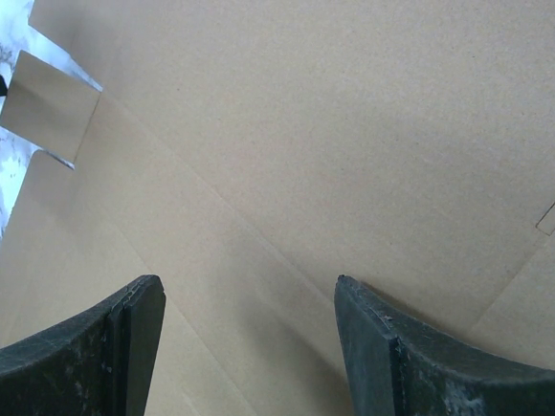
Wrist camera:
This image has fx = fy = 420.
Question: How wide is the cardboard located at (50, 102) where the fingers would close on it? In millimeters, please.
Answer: 56 mm

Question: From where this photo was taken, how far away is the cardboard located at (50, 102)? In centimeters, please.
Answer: 27.6 cm

